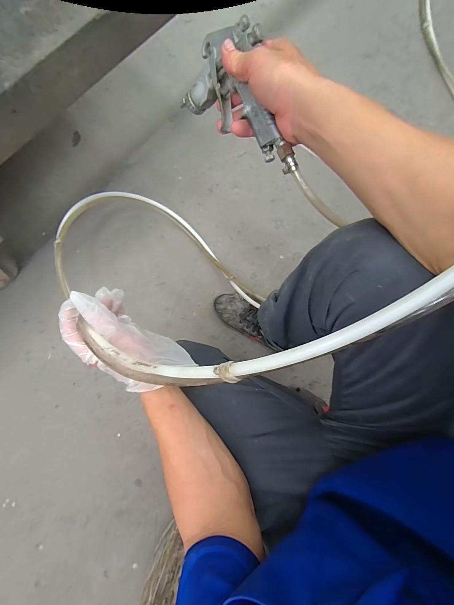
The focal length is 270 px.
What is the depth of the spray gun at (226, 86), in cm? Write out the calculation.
Edges: (242, 16), (286, 174)
Actual size ~ 19.3 cm
Apparent size = sqrt((286 - 242)**2 + (174 - 16)**2) = 164 px
Depth = focal length * actual size / apparent size = 270 * 19.3 / 164 = 31.8 cm
